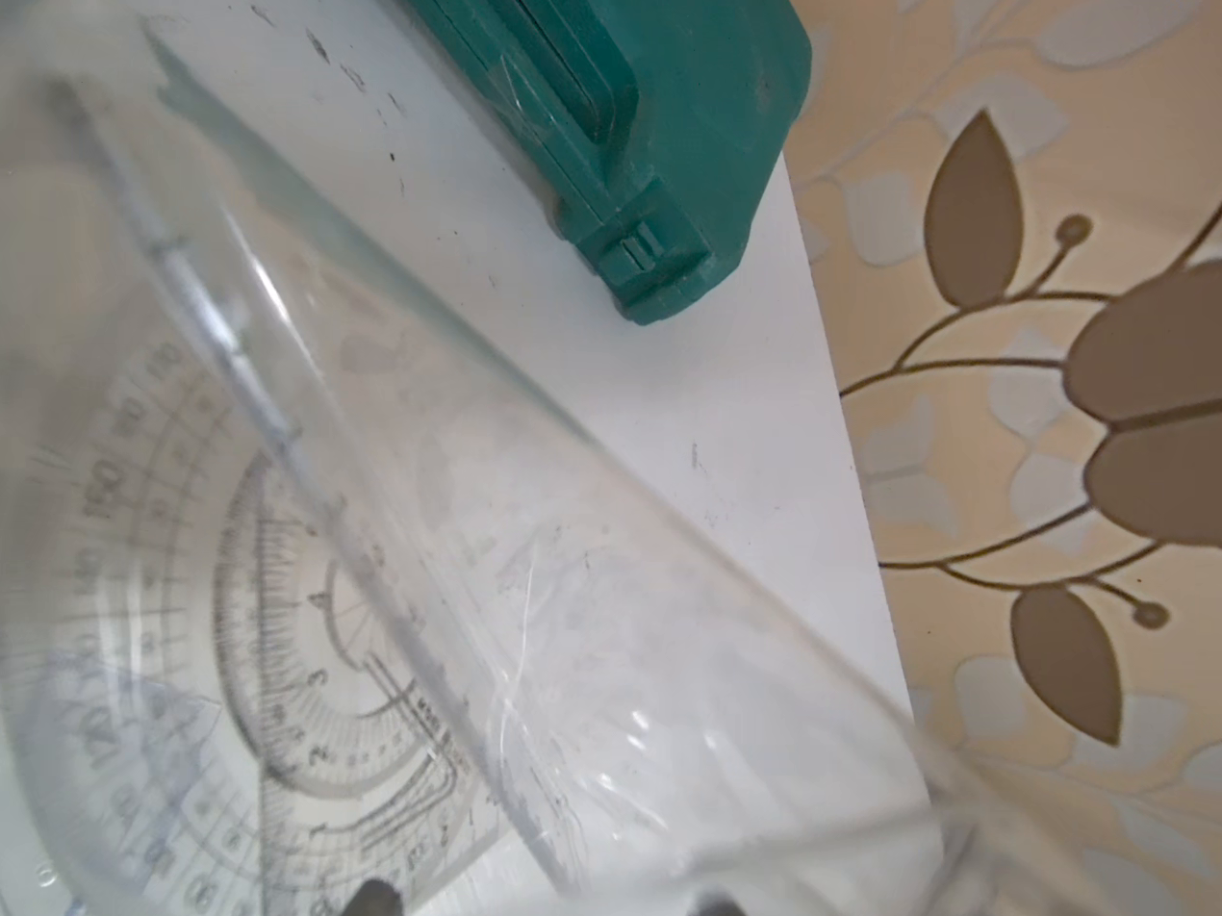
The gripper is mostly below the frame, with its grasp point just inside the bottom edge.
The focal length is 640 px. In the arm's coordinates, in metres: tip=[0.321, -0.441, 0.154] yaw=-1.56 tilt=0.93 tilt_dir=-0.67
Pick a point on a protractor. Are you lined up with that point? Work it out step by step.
Protractor: at (264, 654)
Where the gripper would land if it went straight down: (264, 801)
Gap right in the picture ~ -0.004 m
Gap up in the picture ~ 0.040 m
Picture right, in the arm's axes = (cos(yaw), sin(yaw)) = (cos(-1.56), sin(-1.56)) = (0.011, -1.000)
Picture up, in the arm's axes = (-sin(yaw), cos(yaw)) = (1.000, 0.011)
Move = gap right * picture right + gap up * picture up = -0.004 * (0.011, -1.000) + 0.040 * (1.000, 0.011) = (0.040, 0.004) m
Target = tip + move = (0.321, -0.441) + (0.040, 0.004) = (0.361, -0.437) m
Distance to move = sqrt(0.040**2 + 0.004**2) = 0.040 m
Lined up (within 0.02 m)? 0.040 >= 0.02, so no
